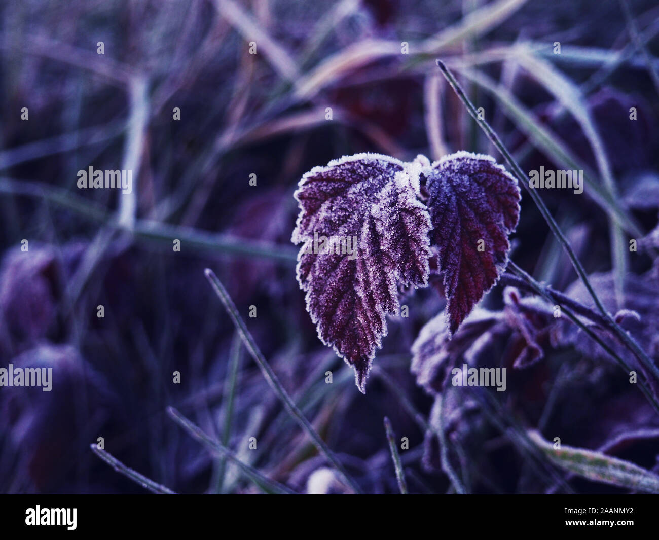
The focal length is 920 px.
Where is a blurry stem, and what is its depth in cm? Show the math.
Position in the image: (276, 381)
Endpoints: (204, 272), (355, 492)
Size in pixels = √((355 − 204)² + (492 − 272)²) = 267 px
Physical size ≈ 6.8 cm
Depth = focal length × physical size / size in pixels = 920 × 6.8 / 267 = 23.4 cm
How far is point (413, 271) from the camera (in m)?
0.194
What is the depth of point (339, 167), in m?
0.204
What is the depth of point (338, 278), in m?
0.203
